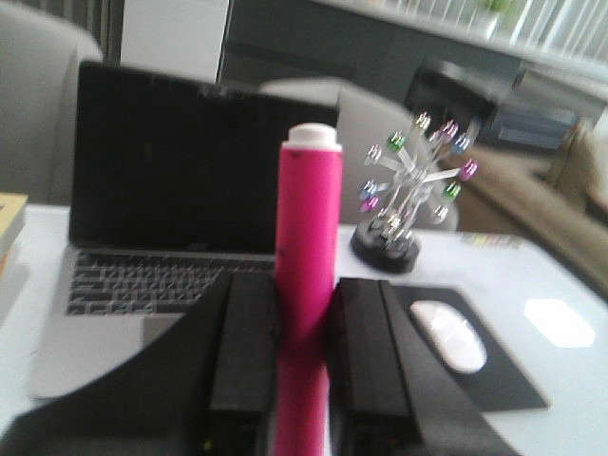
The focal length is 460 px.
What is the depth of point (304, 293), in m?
0.107
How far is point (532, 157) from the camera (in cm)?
189.1
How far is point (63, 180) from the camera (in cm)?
83.2
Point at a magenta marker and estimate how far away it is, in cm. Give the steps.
Position in the image: (311, 154)
Edges: (276, 288), (331, 291)
Apparent size = √((331 − 276)² + (291 − 288)²) = 55 px
True size ≈ 1.3 cm
Distance = focal length × true size / apparent size = 460 × 1.3 / 55 = 10.9 cm
